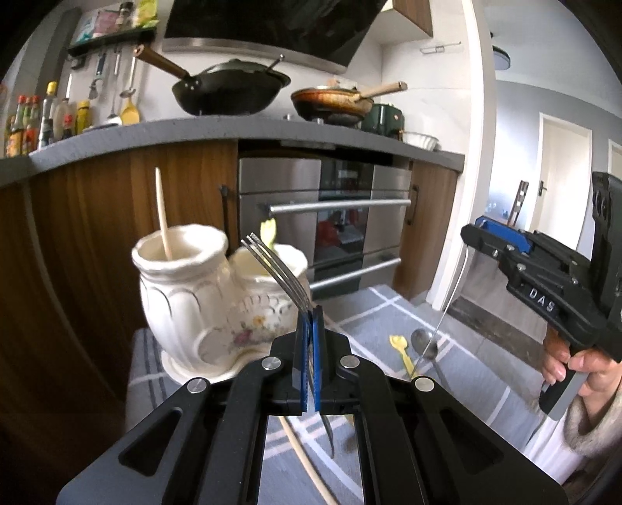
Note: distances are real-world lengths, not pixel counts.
I want to know how far the spot at pixel (504, 195) is from the spot at pixel (371, 299). Reply in plain English.
Answer: The distance is about 354.9 centimetres.
From the camera, how far is the spot at pixel (233, 206)? Reply in plain English.
Answer: It's 47.5 centimetres away.
I need to know which of the spot at pixel (383, 392) and the spot at pixel (499, 195) is farther from the camera. Reply in plain English.
Answer: The spot at pixel (499, 195) is the farther one.
what is distance of the spot at pixel (332, 431) to the camera
Reply in plain English.
Answer: The spot at pixel (332, 431) sits about 18.5 centimetres away.
Can you tell how far the spot at pixel (504, 195) is from the camera? Reply in plain English.
Answer: 253.1 centimetres.
From the camera, how far is the spot at pixel (371, 299)? Reply in plain English.
Answer: About 39.6 centimetres from the camera.
